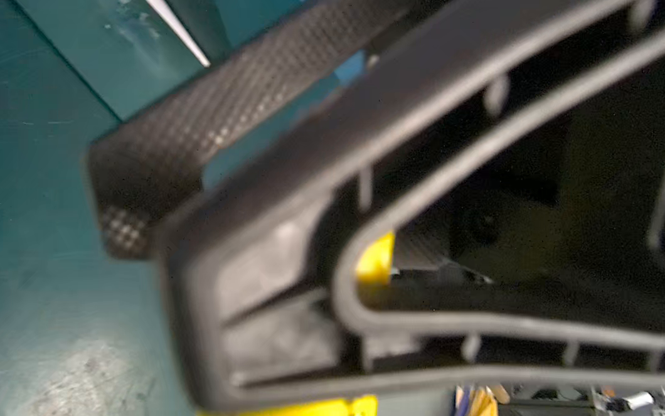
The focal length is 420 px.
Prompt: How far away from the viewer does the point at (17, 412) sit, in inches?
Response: ~7.3 in

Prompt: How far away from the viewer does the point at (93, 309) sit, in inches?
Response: ~8.9 in

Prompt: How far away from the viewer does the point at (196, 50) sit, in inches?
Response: ~13.3 in

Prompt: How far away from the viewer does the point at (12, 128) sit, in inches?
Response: ~8.0 in

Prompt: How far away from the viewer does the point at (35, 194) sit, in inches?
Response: ~8.2 in

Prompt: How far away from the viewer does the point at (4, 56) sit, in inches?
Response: ~8.1 in

